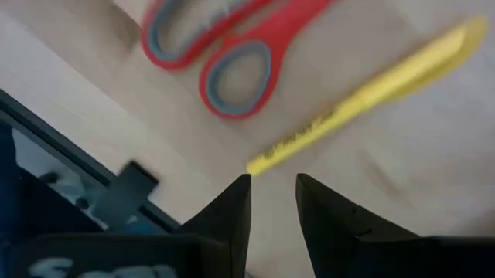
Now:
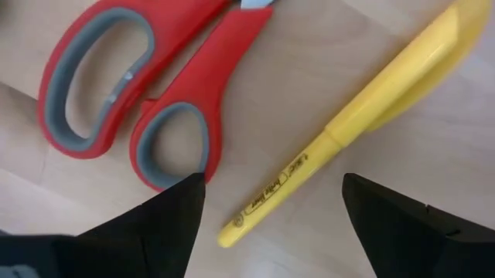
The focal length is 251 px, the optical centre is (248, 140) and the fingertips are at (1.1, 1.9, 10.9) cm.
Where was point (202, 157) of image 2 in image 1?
[253, 95]
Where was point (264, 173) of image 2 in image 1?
[299, 119]
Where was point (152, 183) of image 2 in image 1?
[213, 105]
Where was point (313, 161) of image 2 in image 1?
[341, 115]
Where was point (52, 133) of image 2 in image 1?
[149, 40]
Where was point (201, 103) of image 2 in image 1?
[272, 50]
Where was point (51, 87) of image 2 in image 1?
[164, 3]
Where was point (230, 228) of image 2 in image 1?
[260, 158]
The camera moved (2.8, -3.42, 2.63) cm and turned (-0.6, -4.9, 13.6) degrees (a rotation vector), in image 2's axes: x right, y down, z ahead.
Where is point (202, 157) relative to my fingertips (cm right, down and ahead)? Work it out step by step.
In image 1: (253, 95)
Lens distortion: small
Corrected for the turn = (253, 95) rotated by (0.6, 4.9, -13.6) degrees = (263, 90)
Parallax in y = 90 - 157 = -67 px
Pixels from centre = 90 - 140 = -50 px
Depth = (focal length * move down - pixels from centre * move ahead) / parallax = (251 * (-3.42) - (-50) * 2.63) / (-67) = (-858.42 - (-131.5)) / (-67) = -726.92 / (-67) = 10.8 cm
Right of the camera = (x - centre x) * depth / focal length = (202 - 248) * 10.8 / 251 = -2.0 cm
Down from the camera = (y - centre y) * depth / focal length = (157 - 140) * 10.8 / 251 = 0.7 cm
From the fingertips = (right, down, depth) - fingertips = (-2.0, 0.7, 10.8) - (1.1, 1.9, 10.9) = (-3.1, -1.2, -0.1) cm
If I closed now, would that point be between the fingertips? maybe
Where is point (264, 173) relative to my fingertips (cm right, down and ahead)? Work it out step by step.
In image 1: (299, 119)
Lens distortion: small
Corrected for the turn = (299, 119) rotated by (0.6, 4.9, -13.6) degrees = (315, 102)
Parallax in y = 102 - 173 = -71 px
Pixels from centre = 102 - 140 = -38 px
Depth = (focal length * move down - pixels from centre * move ahead) / parallax = (251 * (-3.42) - (-38) * 2.63) / (-71) = (-858.42 - (-99.94)) / (-71) = -758.48 / (-71) = 10.7 cm
Right of the camera = (x - centre x) * depth / focal length = (264 - 248) * 10.7 / 251 = 0.7 cm
Down from the camera = (y - centre y) * depth / focal length = (173 - 140) * 10.7 / 251 = 1.4 cm
From the fingertips = (right, down, depth) - fingertips = (0.7, 1.4, 10.7) - (1.1, 1.9, 10.9) = (-0.4, -0.5, -0.2) cm
If I closed now, would that point be between the fingertips? yes
